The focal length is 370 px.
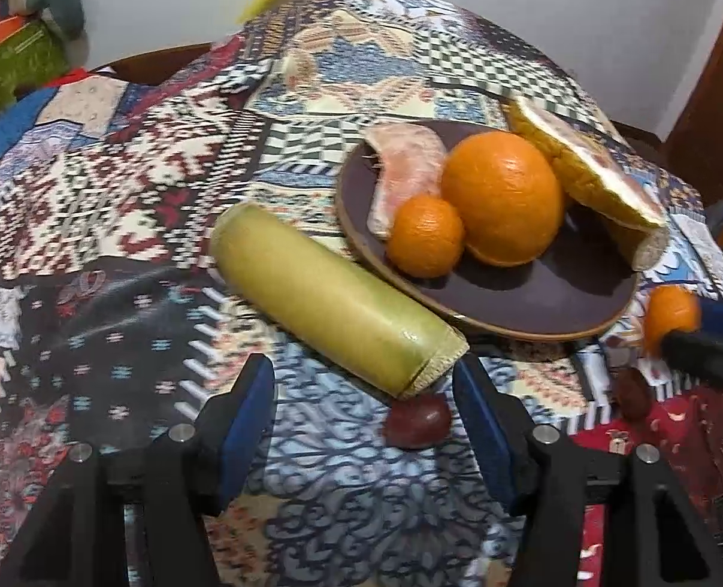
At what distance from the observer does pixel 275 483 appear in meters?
0.112

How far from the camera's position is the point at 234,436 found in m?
0.080

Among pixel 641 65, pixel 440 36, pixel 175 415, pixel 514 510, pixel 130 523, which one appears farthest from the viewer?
pixel 641 65

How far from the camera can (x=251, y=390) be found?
0.097 meters

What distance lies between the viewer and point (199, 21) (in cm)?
100.0

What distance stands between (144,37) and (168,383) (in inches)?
60.74

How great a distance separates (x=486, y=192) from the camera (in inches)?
5.77

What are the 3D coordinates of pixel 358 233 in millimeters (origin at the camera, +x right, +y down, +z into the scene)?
(-1, -30, 181)

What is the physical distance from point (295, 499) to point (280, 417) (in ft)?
0.106

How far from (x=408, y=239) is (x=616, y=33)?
1.909m

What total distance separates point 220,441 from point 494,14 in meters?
1.630

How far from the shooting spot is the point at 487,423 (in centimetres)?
8.6

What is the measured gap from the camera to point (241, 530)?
98mm

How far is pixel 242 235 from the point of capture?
14.8 cm

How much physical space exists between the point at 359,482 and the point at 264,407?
47 mm

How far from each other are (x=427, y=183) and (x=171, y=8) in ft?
4.696

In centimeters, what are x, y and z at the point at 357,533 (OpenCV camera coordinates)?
(-0.2, 8.2, 10.6)

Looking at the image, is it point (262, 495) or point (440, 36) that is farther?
point (440, 36)

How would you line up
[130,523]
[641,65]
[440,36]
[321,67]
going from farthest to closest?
[641,65] > [440,36] > [321,67] > [130,523]

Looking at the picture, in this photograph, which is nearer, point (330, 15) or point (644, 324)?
point (644, 324)

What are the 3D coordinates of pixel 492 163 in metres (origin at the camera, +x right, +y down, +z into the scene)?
(0.057, -0.056, 0.146)

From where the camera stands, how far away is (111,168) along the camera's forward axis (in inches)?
7.80

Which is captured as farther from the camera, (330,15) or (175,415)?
(330,15)
